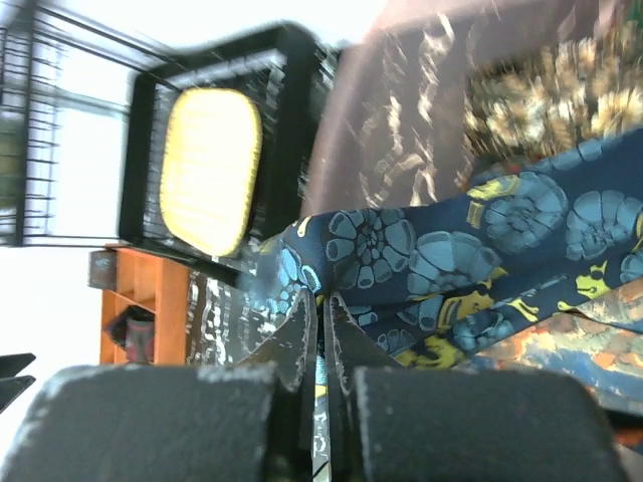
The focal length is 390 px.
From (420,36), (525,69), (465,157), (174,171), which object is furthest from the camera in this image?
(174,171)

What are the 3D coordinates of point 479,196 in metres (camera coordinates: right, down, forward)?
(0.082, -0.026, 0.208)

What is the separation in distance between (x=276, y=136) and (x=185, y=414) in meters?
0.390

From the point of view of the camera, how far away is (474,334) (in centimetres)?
24.1

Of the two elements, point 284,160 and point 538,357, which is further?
point 284,160

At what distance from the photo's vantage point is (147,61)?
0.560 m

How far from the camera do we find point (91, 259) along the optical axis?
0.712 metres

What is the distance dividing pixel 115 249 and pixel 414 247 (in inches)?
27.97

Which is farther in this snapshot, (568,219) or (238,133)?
(238,133)

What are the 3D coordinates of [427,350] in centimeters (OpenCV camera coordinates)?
(6.1, 6.3, 23.4)

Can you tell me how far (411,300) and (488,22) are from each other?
0.273m

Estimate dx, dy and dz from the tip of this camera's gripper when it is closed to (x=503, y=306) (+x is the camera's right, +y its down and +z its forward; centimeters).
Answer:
(11.0, 1.8, 8.8)

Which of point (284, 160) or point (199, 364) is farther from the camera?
point (199, 364)

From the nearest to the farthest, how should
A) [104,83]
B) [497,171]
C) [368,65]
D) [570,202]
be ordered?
[570,202]
[497,171]
[368,65]
[104,83]

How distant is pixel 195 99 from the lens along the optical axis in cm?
51.5

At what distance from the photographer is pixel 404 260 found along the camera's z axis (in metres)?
0.166

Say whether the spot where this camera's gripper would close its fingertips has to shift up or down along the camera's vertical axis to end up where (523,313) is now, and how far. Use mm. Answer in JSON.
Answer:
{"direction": "down", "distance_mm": 22}

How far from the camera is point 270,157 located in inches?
15.73

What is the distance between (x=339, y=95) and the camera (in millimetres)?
429

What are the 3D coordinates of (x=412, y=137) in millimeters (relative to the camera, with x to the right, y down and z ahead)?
(81, -101, 367)

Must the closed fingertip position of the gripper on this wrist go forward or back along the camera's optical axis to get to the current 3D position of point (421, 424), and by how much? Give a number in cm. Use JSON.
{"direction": "back", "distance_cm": 11.5}

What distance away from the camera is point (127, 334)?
625 mm

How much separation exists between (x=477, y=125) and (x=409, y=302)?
15.4 centimetres

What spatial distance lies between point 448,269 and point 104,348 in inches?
32.29

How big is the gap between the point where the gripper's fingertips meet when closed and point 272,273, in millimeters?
27

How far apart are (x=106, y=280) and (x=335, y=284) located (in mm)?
703

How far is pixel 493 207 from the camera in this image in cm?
20.7
